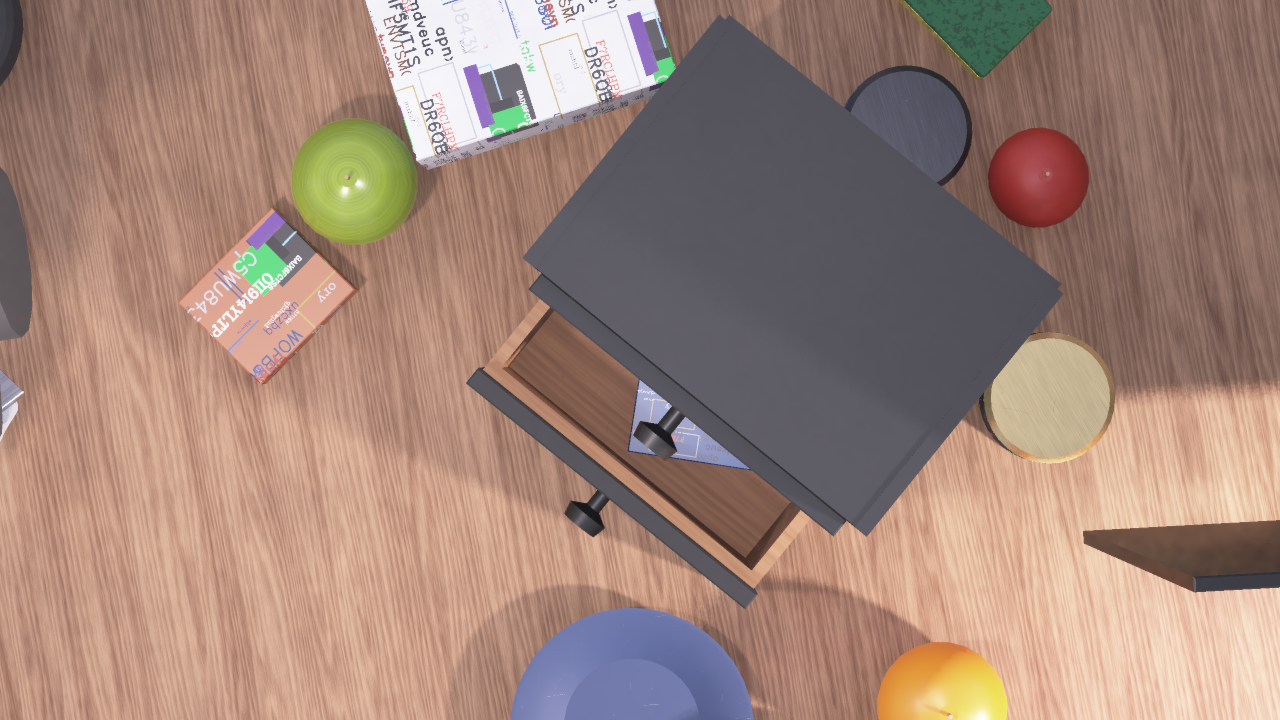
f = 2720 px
0.1 feet wide hole, the box at <268, 296> pass or not
Yes or no?
No
How far back from the lens is the can at <1050, 399>? (Unit: feet) No need to be exact. Write numbers in words.
Six feet
